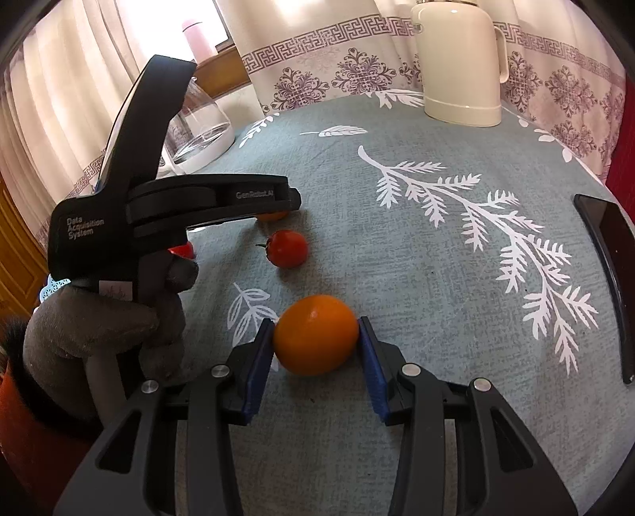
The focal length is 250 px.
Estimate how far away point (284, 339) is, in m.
0.102
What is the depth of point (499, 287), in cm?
11.1
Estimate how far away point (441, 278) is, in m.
0.128
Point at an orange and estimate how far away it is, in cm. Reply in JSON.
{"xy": [316, 334], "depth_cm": 9.8}
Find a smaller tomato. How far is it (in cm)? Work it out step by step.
Position in the image: (287, 248)
Endpoints: (270, 261), (303, 237)
Apparent span = √((303 - 270)² + (261 - 237)²) = 41 px
Real span ≈ 2.8 cm
Distance from the camera = focal length · real span / apparent span = 250 · 2.8 / 41 = 17.1 cm
